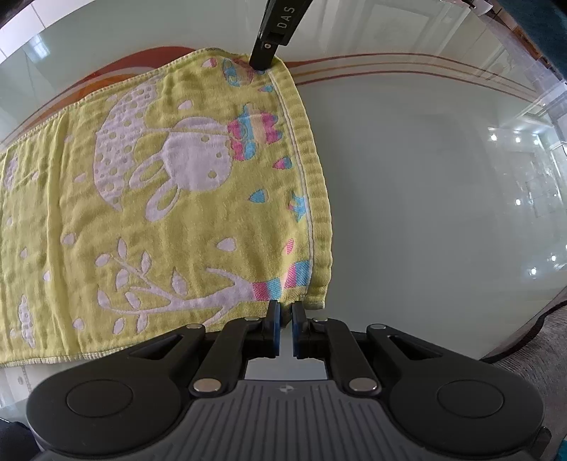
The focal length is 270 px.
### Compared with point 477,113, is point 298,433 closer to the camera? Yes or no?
Yes

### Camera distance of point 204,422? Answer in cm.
4.3 cm

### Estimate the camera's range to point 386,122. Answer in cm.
22.0 cm

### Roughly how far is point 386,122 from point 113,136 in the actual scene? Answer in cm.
24.5 cm

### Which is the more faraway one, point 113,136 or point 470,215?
Point 470,215

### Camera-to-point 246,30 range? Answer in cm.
22.4 cm

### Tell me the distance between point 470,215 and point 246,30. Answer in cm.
30.9 cm

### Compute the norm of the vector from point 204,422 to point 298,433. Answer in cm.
1.9 cm

